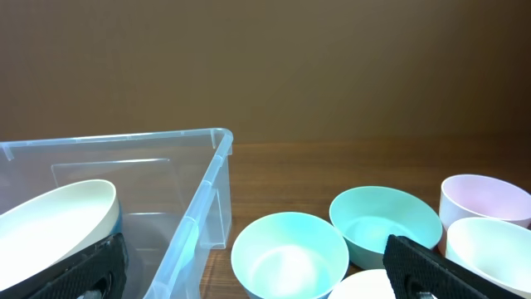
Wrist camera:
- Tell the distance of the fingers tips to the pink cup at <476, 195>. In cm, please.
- about 32.4 cm
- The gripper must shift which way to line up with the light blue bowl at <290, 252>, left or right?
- right
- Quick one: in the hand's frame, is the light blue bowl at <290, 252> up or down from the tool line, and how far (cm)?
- down: 17.9 cm
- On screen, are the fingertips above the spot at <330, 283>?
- yes
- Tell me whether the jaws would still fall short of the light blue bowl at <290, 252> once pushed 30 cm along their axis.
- no
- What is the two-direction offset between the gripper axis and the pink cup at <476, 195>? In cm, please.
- right: 24.4 cm, then down: 10.5 cm
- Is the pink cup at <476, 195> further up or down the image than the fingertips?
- up
